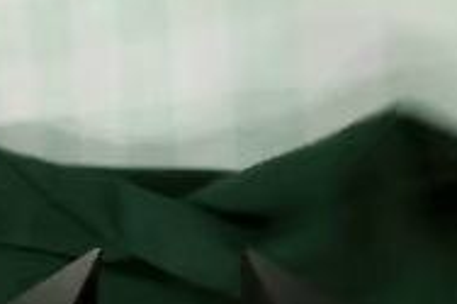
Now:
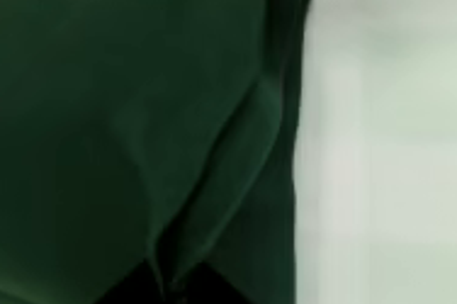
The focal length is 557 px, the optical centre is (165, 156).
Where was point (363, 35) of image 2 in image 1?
out of view
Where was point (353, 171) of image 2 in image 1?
out of view
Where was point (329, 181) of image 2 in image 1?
out of view
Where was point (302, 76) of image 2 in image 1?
out of view
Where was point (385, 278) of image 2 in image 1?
out of view
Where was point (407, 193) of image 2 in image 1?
out of view
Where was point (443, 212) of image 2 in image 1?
out of view
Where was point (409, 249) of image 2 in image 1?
out of view
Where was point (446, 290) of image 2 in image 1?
out of view
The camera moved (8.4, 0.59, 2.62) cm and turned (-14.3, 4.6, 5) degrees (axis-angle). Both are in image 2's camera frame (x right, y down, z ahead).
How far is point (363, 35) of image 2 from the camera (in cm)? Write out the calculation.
Same point in image 1: out of view, so can't triangulate
Estimated depth: about 20.2 cm
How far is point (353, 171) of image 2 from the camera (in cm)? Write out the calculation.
Same point in image 1: out of view, so can't triangulate
Estimated depth: about 22.0 cm
